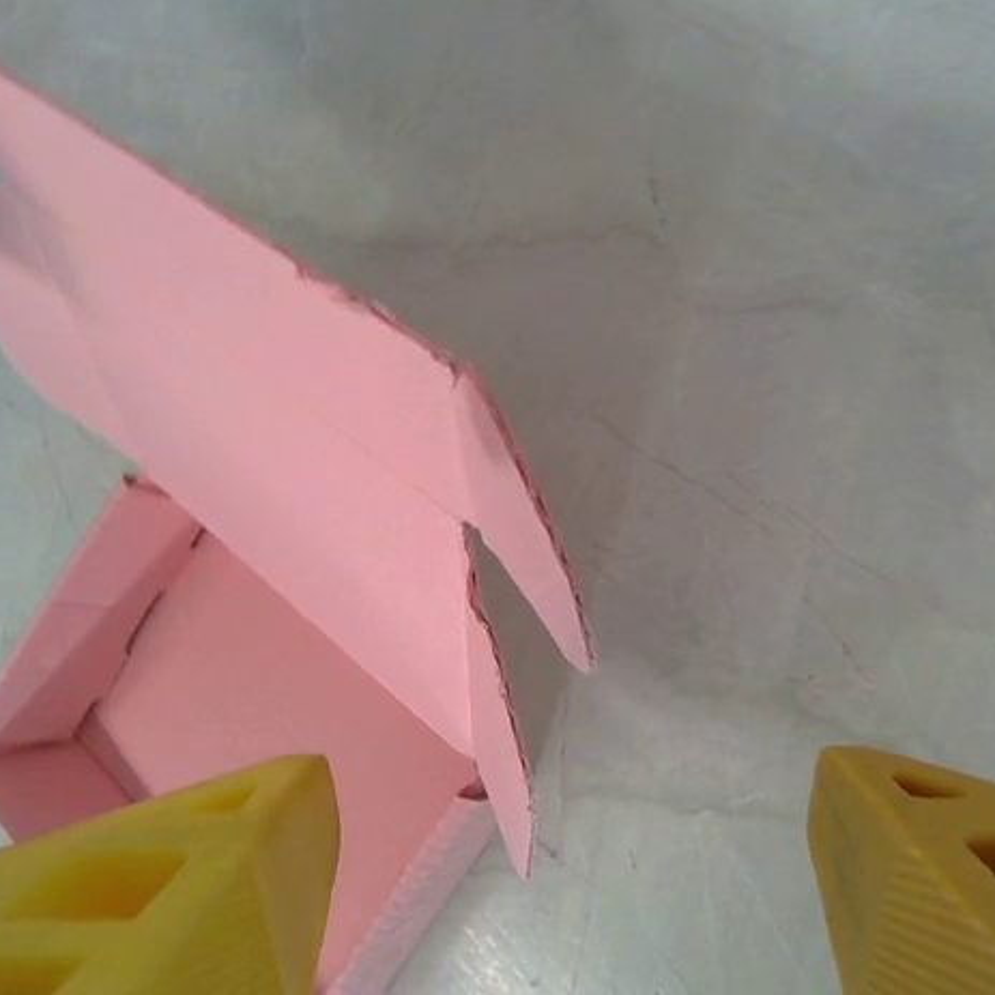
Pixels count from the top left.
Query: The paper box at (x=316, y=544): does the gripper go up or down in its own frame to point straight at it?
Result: For pointing at the paper box at (x=316, y=544), the required vertical shift in the gripper's frame is down.
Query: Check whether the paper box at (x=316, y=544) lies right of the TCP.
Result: nope
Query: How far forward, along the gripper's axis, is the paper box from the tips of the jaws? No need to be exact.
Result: In the gripper's forward direction, the gap from the tips to the paper box measures 97 mm.
